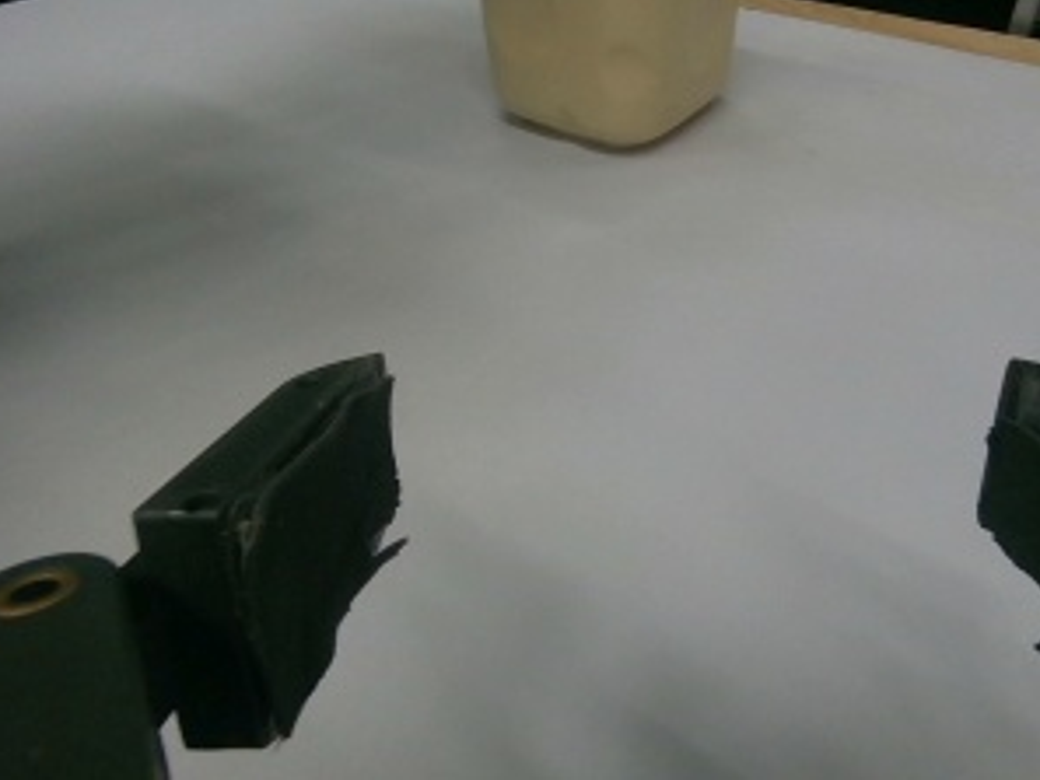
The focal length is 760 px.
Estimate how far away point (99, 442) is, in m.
0.193
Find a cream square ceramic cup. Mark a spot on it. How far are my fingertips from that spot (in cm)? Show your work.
Where the fingertips would meet: pixel (671, 404), depth ≈ 11.2 cm
Cream square ceramic cup: pixel (611, 12), depth ≈ 25.9 cm
Forward = object depth - fingertip depth = 25.9 - 11.2 = 14.7 cm
Right of the fingertips ≈ -0.9 cm
Down from the fingertips ≈ -12.5 cm
Distance = √(forward² + right² + down²) = √(14.7² + (-0.9)² + (-12.5)²) = 19.3 cm
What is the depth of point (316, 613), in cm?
7.5
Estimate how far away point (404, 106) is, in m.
0.339
